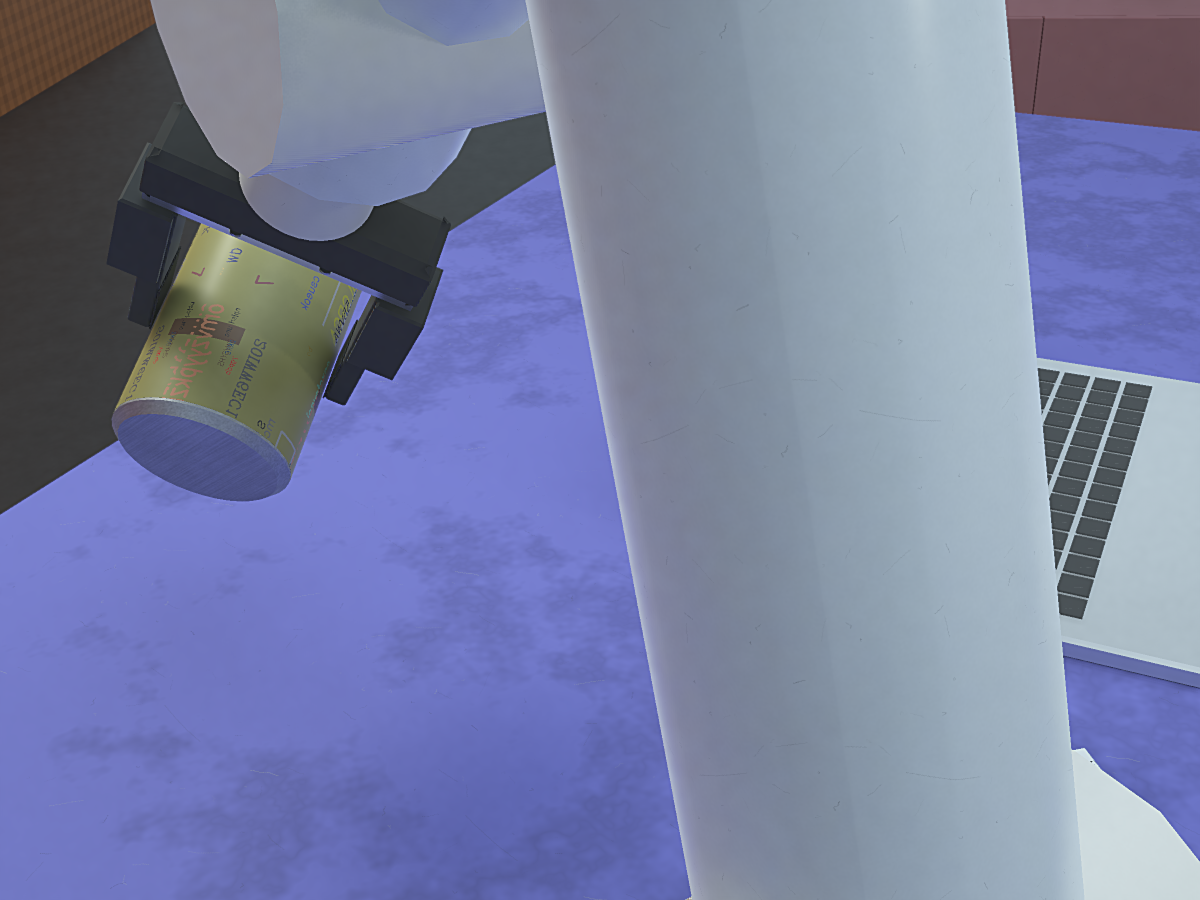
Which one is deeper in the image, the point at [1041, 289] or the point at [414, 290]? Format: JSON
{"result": "point at [1041, 289]"}
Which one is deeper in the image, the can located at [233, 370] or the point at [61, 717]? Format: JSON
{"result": "point at [61, 717]"}
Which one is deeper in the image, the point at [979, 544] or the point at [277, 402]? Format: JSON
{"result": "point at [277, 402]"}
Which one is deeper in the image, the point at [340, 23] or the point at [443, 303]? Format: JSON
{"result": "point at [443, 303]"}
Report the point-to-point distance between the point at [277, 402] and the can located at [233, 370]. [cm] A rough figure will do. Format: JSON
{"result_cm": 2}
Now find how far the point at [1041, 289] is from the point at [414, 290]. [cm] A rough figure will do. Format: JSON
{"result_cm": 68}
